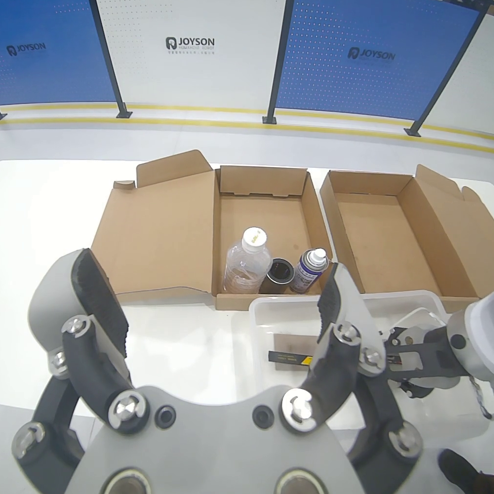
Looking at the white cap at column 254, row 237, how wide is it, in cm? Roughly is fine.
My estimate is 3 cm.
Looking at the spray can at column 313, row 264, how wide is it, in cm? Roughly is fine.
My estimate is 4 cm.
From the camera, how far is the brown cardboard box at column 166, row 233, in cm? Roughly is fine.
Roughly 48 cm from the viewpoint.
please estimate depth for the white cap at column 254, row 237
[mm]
About 298 mm.
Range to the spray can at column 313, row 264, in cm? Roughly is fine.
Roughly 37 cm.
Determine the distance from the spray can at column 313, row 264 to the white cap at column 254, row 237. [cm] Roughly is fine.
~13 cm
